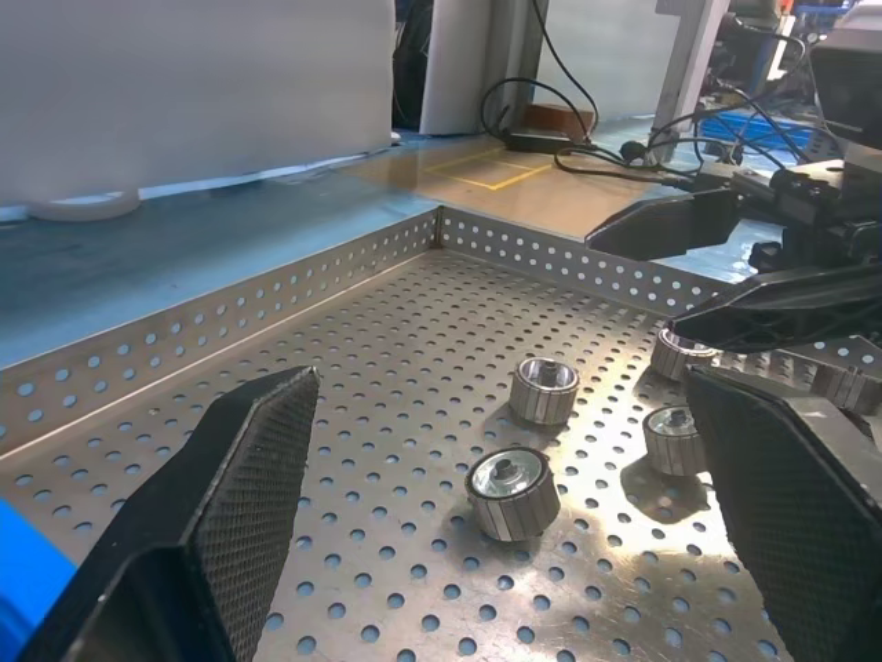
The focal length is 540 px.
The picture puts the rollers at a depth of 209 mm.
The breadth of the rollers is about 34 mm.
